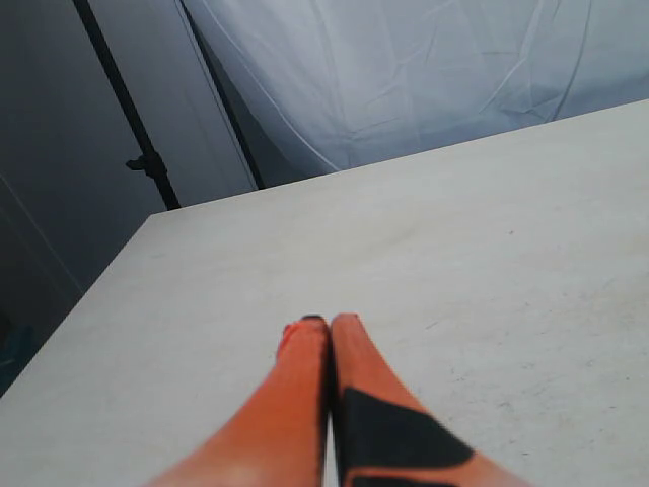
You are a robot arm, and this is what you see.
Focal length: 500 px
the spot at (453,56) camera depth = 0.73 metres
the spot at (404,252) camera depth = 0.51 metres
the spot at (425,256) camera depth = 0.49 metres
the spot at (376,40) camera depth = 0.73 metres
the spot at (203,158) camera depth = 1.15 metres
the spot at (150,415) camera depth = 0.41 metres
